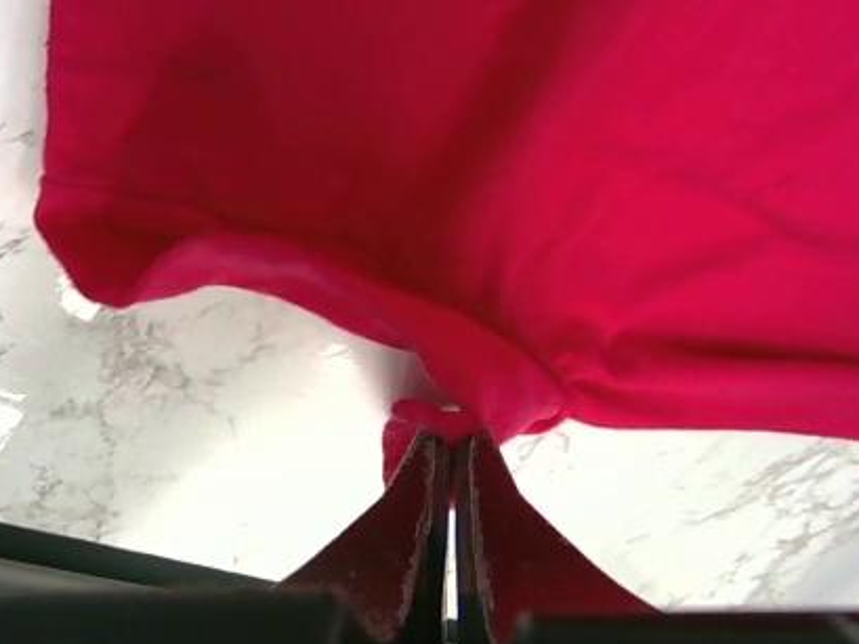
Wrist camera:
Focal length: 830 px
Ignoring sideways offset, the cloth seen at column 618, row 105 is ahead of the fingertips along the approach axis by five inches.
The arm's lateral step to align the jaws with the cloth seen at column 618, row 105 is two inches right.
